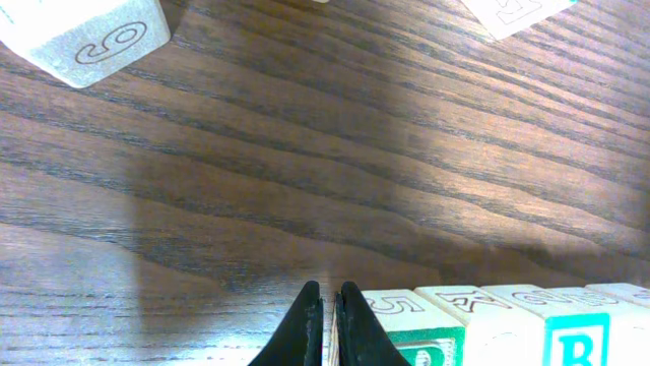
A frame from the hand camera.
Depth of pixel 572,193 from the viewer, in meters?
about 0.146 m

Depth of pixel 50,142 from the viewer, in meters?
about 0.088 m

Depth of pixel 421,84 from the viewer, in meters?
about 0.121 m

Depth of pixel 599,172 from the viewer, in meters?
about 0.151 m

Depth of pixel 476,105 from the viewer, in meters?
about 0.129 m

Depth of pixel 485,75 from the viewer, in meters?
about 0.130 m

Has pixel 483,263 got more than 0.28 m of space between it and the camera?
no

Estimate, in the real 3D scene, the distance from pixel 50,142 to pixel 421,84. [meters]
about 0.117 m

